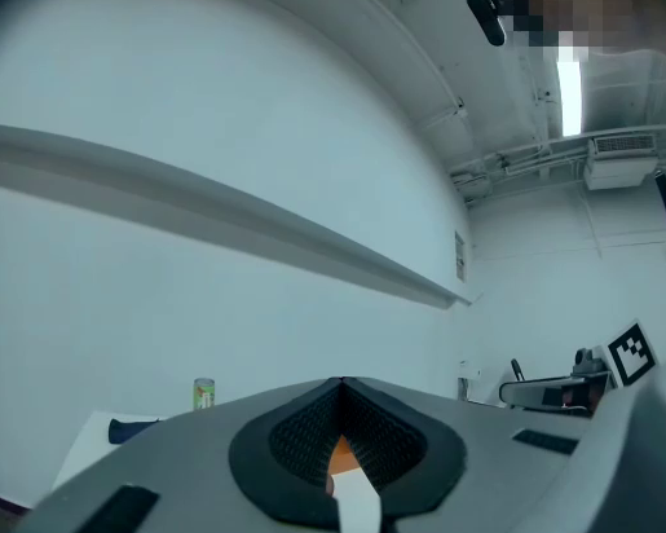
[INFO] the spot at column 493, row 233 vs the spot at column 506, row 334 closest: the spot at column 506, row 334
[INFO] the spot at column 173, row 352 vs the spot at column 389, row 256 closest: the spot at column 173, row 352
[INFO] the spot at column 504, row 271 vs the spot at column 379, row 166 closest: the spot at column 379, row 166
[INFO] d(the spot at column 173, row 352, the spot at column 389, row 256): 3 ft
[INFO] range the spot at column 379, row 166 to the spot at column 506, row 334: 8 ft
